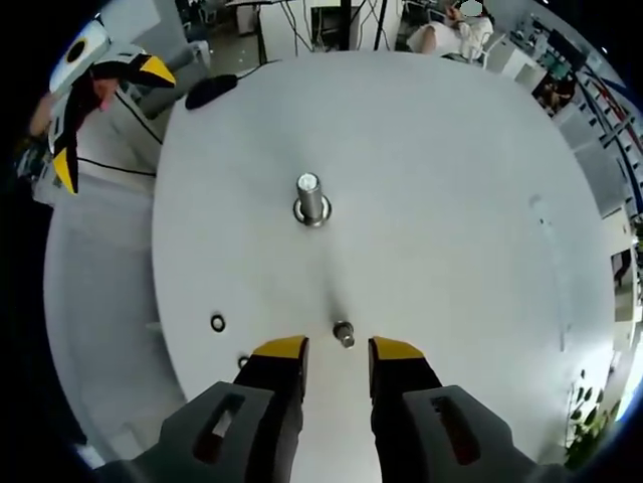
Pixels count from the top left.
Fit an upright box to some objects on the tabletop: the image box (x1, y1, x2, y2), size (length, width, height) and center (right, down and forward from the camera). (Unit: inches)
1. large silver bolt: [293, 173, 332, 227]; [1.4, 1.1, 2.6]; [-0.4, -1.3, 7.5] in

